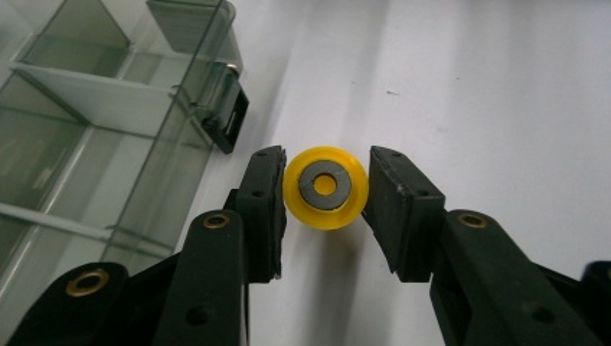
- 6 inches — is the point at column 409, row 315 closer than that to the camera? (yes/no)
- Yes
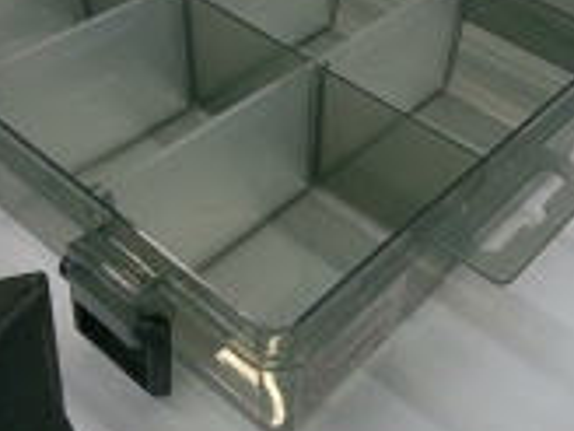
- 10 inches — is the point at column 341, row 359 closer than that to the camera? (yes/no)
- Yes
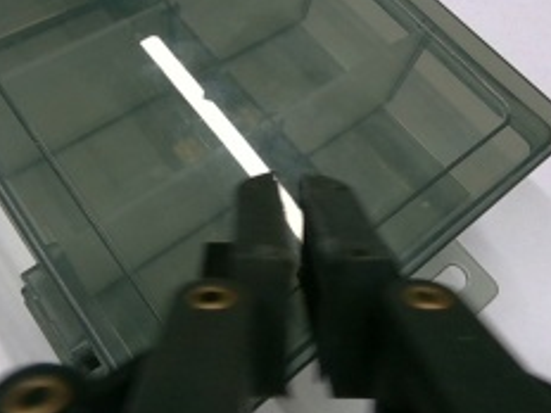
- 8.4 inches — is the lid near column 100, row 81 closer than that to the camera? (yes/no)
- Yes
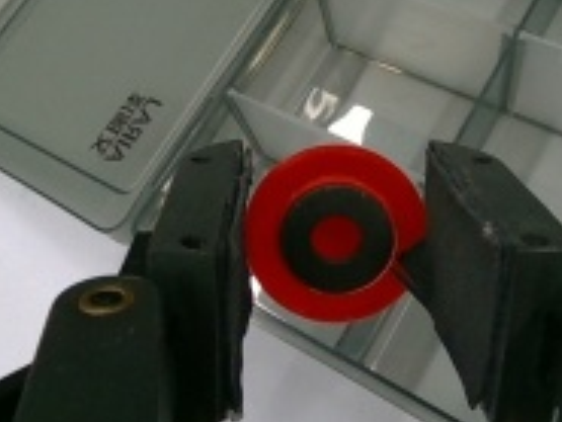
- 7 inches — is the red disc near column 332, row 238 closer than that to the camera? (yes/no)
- Yes
